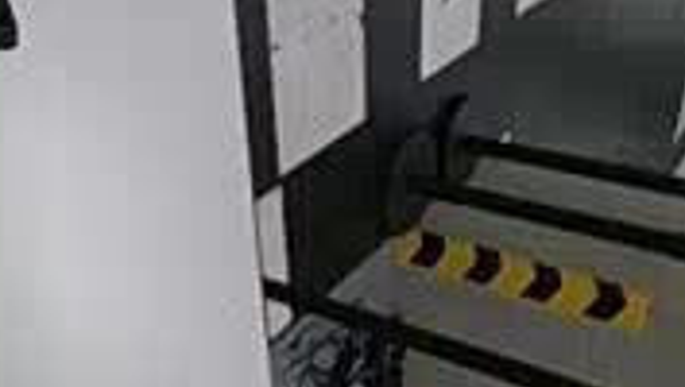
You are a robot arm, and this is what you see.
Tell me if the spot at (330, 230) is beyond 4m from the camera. no
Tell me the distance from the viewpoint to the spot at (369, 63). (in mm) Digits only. 2314
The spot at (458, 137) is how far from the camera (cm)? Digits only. 289.6
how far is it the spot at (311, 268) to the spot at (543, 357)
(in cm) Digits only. 82.1
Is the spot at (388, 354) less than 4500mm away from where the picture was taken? yes
